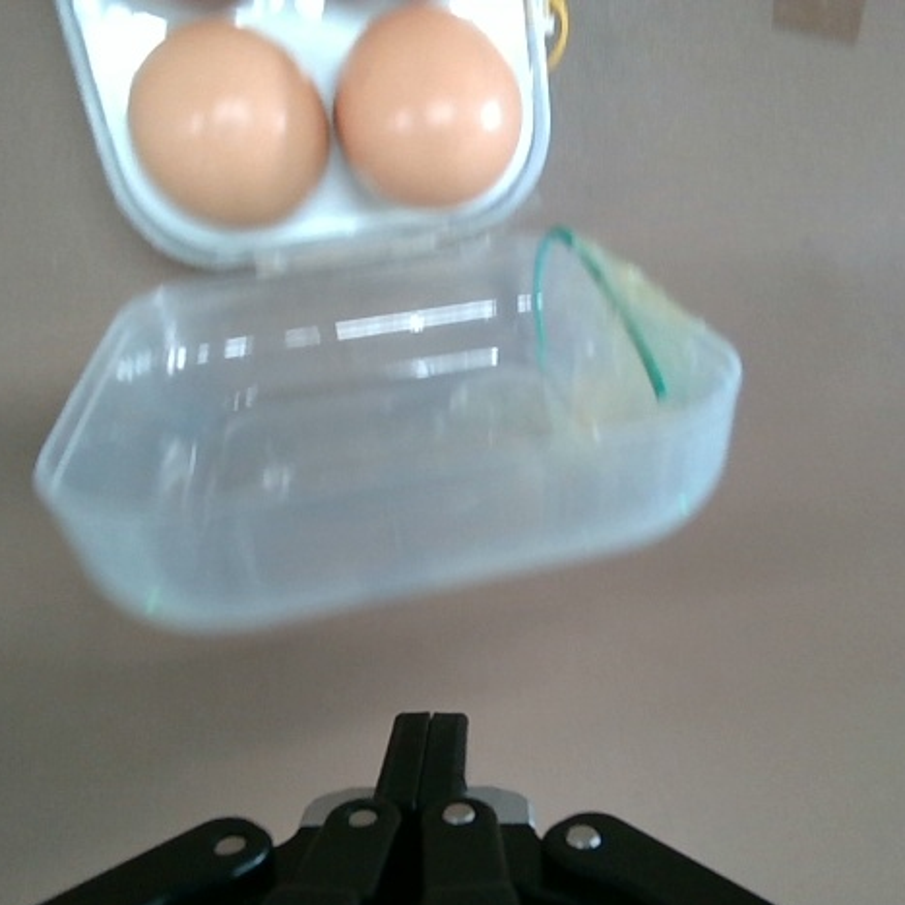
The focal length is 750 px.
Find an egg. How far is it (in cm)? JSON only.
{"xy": [427, 97], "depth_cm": 16.6}
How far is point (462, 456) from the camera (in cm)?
23.1
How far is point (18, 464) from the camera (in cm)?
20.7
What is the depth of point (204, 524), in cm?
18.6
